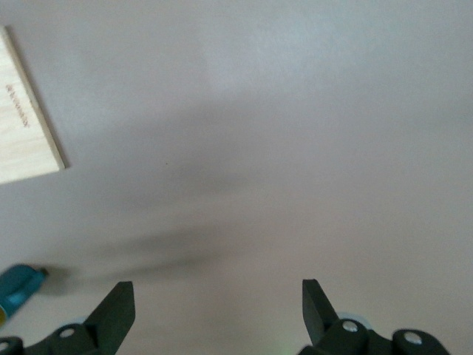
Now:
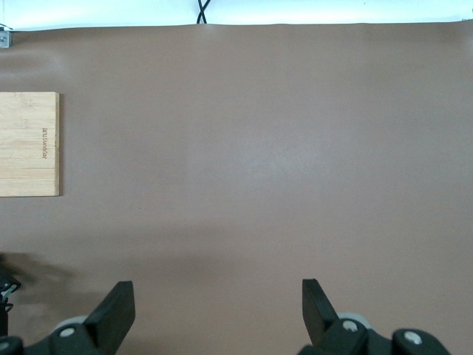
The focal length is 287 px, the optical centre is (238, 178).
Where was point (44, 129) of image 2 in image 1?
[9, 87]
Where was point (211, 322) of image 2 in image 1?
[280, 271]
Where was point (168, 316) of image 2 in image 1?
[231, 272]
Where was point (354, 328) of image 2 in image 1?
on the gripper
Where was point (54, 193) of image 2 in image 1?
[58, 167]
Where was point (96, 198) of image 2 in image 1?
[110, 162]
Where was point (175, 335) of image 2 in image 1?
[243, 288]
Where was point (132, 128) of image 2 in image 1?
[123, 57]
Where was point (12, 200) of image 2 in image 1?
[15, 183]
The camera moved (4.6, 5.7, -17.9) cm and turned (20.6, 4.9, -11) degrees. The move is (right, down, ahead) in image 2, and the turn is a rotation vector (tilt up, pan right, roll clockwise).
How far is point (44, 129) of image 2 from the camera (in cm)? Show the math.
Match in image 1: (9, 87)
Lens distortion: small
With the camera's turn undone = (9, 87) rotated by (-20.6, -4.9, 11) degrees = (-2, 146)
Disparity in x = -2 - 44 = -46 px
Pixels from centre = -2 - 238 = -240 px
Depth = (focal length * move right - pixels from centre * move ahead) / disparity = (287 * 4.6 - (-240) * (-17.9)) / (-46) = (1320.2 - 4296) / (-46) = -2975.8 / (-46) = 64.7 cm
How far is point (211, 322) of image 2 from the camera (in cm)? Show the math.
Match in image 1: (280, 271)
Lens distortion: small
With the camera's turn undone = (280, 271) rotated by (-20.6, -4.9, 11) degrees = (228, 411)
Disparity in y = 411 - 322 = 89 px
Pixels from centre = 411 - 178 = 233 px
Depth = (focal length * move down - pixels from centre * move ahead) / disparity = (287 * 5.7 - 233 * (-17.9)) / 89 = (1635.9 - (-4170.7)) / 89 = 5806.6 / 89 = 65.2 cm
